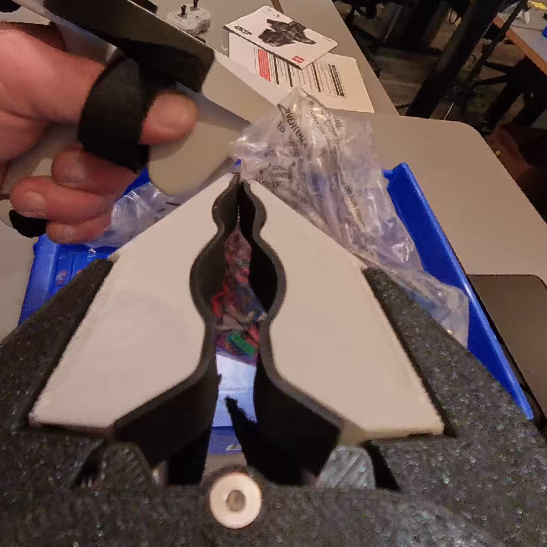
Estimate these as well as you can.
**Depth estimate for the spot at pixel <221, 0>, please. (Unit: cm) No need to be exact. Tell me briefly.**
The spot at pixel <221, 0> appears at a camera distance of 91 cm.

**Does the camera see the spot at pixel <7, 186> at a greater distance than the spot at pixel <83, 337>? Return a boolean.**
true

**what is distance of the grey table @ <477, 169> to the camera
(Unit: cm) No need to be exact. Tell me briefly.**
From the lens, the grey table @ <477, 169> is about 60 cm away.

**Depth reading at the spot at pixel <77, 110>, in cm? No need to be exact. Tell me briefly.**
The spot at pixel <77, 110> has a depth from the camera of 14 cm.

